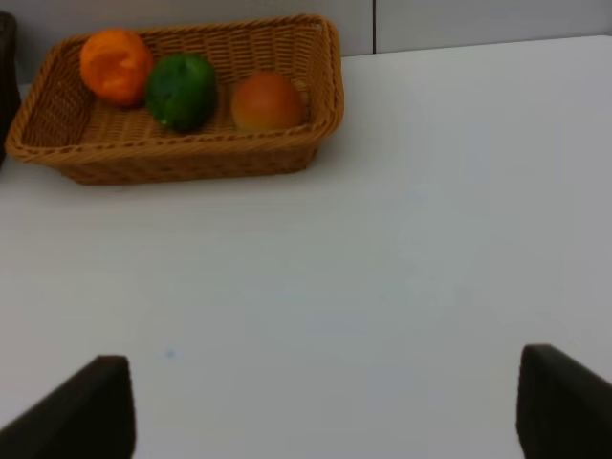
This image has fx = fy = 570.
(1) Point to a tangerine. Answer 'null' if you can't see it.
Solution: x=116, y=64
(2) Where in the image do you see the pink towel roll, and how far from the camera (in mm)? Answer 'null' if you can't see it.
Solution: null
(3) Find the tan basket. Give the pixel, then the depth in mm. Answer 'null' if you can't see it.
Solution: x=173, y=157, 483 mm
